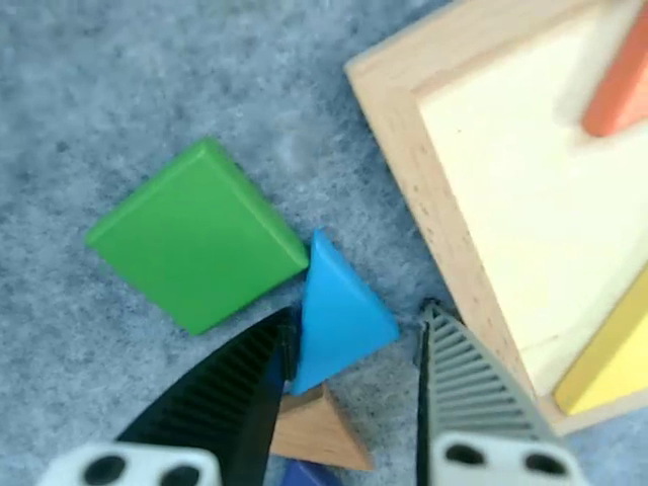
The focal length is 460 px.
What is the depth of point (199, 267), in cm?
9.9
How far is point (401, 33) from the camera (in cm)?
8.0
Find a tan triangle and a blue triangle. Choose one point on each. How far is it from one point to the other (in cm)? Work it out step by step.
Tan triangle: at (309, 430), depth: about 12.6 cm
Blue triangle: at (339, 324), depth: about 10.9 cm
Gap across the image: about 3.3 cm
Depth gap = 12.6 - 10.9 = 1.7 cm
Straight-line distance = sqrt(gap across the image^2 + depth gap^2) = sqrt(3.3^2 + 1.7^2) = 3.7 cm
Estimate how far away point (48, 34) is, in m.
0.084
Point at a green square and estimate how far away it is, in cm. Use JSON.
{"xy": [197, 238], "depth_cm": 9.5}
